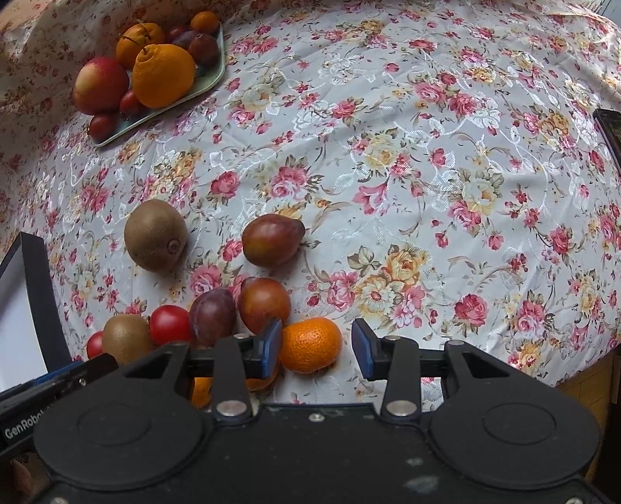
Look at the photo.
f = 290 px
Is it true or false that the pear-shaped reddish fruit at 270,240 lies on the side of the red apple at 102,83 opposite the right? Format: JSON
Answer: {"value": "false"}
Which way should the wrist shift in the image, left or right, to go from hovering above the pear-shaped reddish fruit at 270,240 to hovering above the red apple? Format: JSON
Answer: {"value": "left"}
Suppose you stand behind the camera facing the same way. Which shoulder, right or left, is the reddish-brown round fruit at 102,126 farther from? Format: JSON
Answer: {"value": "right"}
